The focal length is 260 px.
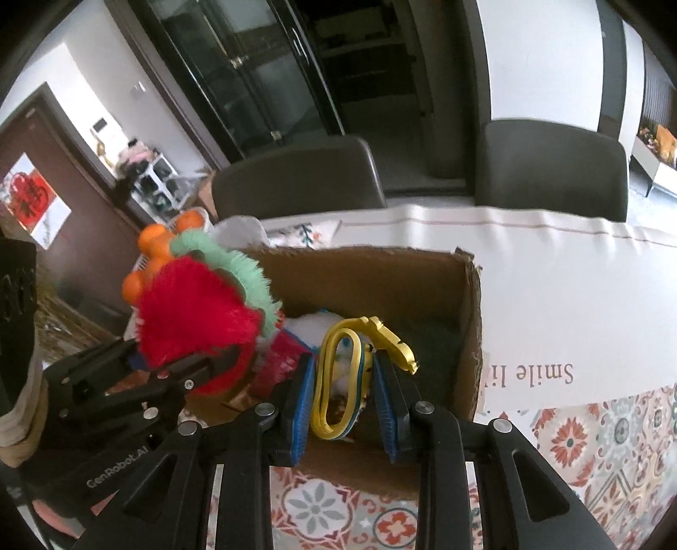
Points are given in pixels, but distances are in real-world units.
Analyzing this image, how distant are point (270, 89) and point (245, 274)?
4.565ft

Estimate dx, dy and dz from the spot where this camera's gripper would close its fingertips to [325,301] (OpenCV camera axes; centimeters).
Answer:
(-1.9, -2.7, 13.4)

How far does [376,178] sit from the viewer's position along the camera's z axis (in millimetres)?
396

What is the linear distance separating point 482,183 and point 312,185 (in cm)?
29.7

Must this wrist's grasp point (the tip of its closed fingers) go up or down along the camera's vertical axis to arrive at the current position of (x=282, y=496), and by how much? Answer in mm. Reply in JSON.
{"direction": "down", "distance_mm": 208}

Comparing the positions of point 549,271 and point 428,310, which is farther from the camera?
point 549,271

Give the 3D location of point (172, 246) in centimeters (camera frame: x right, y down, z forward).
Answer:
(-10.0, -2.7, 12.9)

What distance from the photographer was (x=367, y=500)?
211 millimetres

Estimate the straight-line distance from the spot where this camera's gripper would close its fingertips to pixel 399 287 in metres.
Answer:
0.10

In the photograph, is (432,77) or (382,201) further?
(432,77)

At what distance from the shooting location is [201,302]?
11.1 centimetres

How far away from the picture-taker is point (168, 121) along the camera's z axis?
1052mm

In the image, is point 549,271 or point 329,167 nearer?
point 549,271

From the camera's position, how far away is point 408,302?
0.22m

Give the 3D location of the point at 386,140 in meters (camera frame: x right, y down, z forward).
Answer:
(0.356, -1.233, 1.861)

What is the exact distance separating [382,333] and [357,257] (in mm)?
85

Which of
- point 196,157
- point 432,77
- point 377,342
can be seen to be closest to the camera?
point 377,342

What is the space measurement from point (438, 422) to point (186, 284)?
0.400ft

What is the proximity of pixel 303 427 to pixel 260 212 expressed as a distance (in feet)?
1.64

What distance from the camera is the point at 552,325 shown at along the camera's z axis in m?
0.24

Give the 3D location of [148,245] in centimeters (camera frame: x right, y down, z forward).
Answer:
(-43.1, -10.3, 45.5)

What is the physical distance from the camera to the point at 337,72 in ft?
6.95

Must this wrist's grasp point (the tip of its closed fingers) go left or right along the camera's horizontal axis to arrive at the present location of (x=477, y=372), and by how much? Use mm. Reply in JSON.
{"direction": "right", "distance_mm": 68}

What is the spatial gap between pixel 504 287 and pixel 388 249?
0.21m

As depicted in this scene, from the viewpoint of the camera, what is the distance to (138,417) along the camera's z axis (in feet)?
0.22

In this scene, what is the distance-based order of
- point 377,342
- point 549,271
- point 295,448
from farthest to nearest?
point 549,271 → point 377,342 → point 295,448

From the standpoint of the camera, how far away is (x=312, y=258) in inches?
8.07
